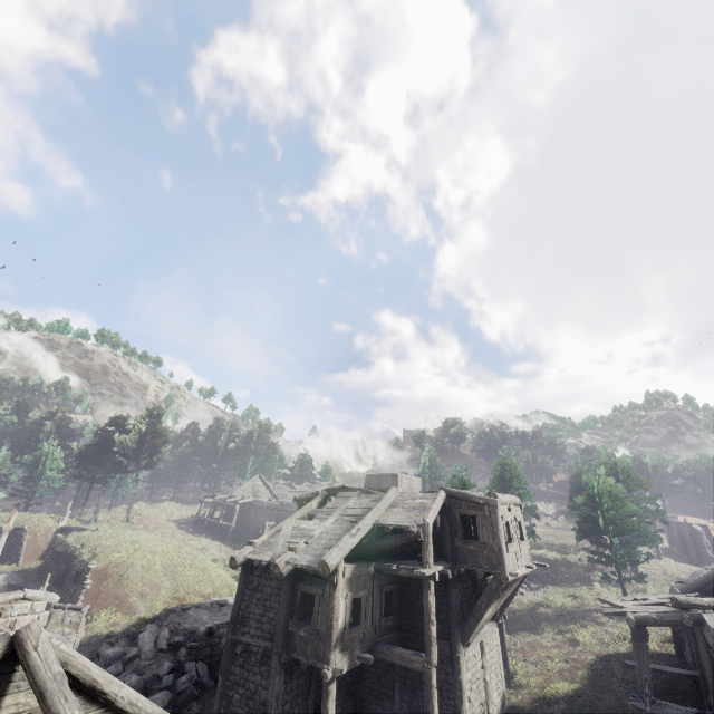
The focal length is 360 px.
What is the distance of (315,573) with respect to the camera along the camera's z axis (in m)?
13.5

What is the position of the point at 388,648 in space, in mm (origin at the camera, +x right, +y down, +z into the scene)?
(1190, 10917, 13359)

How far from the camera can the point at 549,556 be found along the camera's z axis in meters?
40.0

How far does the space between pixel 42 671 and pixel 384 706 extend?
13.7m

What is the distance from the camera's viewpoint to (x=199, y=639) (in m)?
18.6

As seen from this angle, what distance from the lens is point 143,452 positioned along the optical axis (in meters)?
44.9

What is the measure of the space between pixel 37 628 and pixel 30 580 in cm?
2798

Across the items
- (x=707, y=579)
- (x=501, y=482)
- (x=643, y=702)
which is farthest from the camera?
(x=501, y=482)

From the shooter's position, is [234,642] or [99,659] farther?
[99,659]

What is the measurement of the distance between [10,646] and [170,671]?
46.3 ft

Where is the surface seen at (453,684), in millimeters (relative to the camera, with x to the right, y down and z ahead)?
(3700, 12554, 13688)

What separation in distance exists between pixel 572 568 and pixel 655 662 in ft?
62.5

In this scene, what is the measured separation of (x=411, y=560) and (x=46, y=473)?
177 ft

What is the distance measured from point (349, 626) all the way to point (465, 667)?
16.9 feet

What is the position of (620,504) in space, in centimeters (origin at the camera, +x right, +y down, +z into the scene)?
(1948, 1091, 2636)

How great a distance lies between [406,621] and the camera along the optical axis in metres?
15.4

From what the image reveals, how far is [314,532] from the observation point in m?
15.5

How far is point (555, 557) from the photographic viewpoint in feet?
133

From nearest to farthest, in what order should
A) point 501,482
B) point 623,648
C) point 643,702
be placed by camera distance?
point 643,702
point 623,648
point 501,482

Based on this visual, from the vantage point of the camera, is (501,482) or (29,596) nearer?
(29,596)

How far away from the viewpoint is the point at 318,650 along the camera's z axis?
40.7ft

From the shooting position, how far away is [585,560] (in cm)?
3744

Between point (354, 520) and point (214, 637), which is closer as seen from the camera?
point (354, 520)
